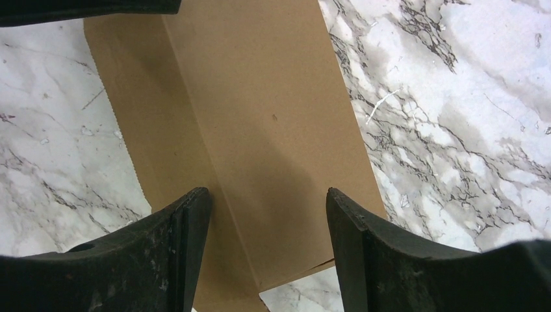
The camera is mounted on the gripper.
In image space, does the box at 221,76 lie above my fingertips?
Yes.
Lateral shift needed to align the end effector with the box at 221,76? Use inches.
Close to 1.0 in to the left.
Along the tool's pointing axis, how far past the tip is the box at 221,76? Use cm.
The box at 221,76: 5.2 cm.
